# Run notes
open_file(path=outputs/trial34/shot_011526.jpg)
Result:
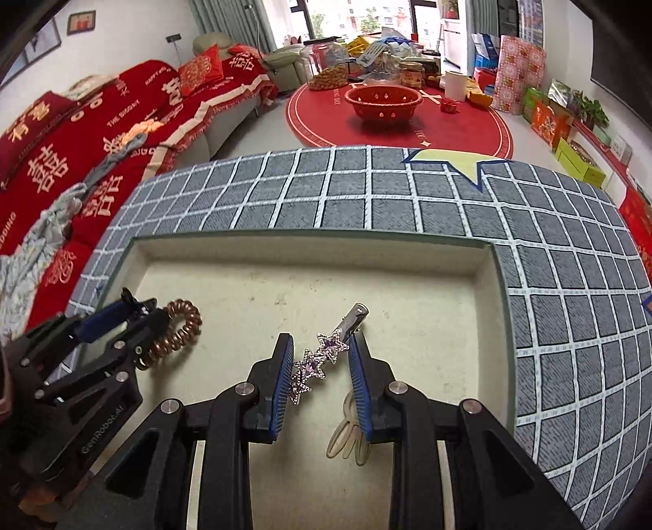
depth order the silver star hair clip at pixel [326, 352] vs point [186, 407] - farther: the silver star hair clip at pixel [326, 352]
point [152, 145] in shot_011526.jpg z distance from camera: 0.787 m
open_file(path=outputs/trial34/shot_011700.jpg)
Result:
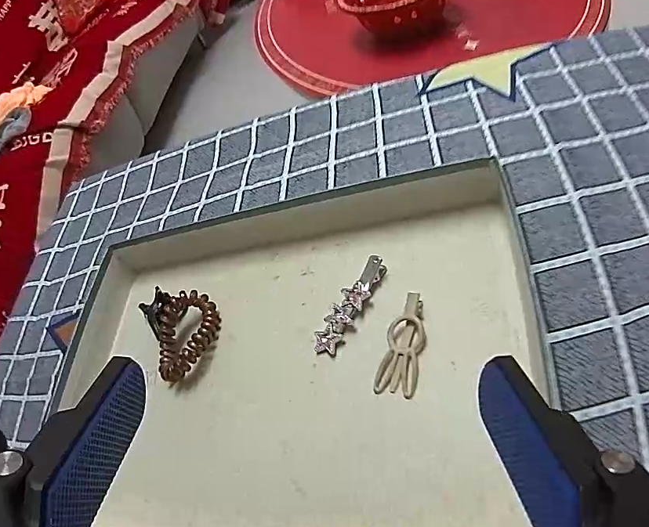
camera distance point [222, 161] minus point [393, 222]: 0.131 m
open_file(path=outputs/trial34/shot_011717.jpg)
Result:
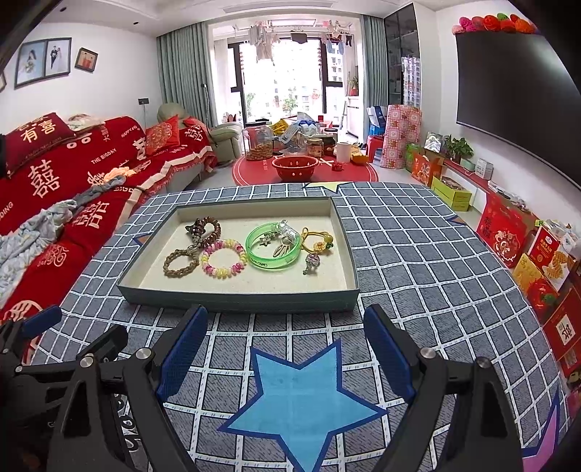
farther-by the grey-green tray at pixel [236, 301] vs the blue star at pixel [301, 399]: 0.060 m
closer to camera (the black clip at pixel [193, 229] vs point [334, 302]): point [334, 302]
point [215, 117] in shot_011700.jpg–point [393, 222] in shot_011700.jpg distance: 1.497 m
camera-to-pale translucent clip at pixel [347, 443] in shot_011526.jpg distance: 0.107 m
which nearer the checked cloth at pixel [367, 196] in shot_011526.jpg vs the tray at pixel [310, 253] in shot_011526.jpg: the tray
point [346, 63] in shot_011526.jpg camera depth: 0.702 m
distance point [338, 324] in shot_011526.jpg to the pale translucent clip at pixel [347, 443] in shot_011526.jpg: 0.068 m
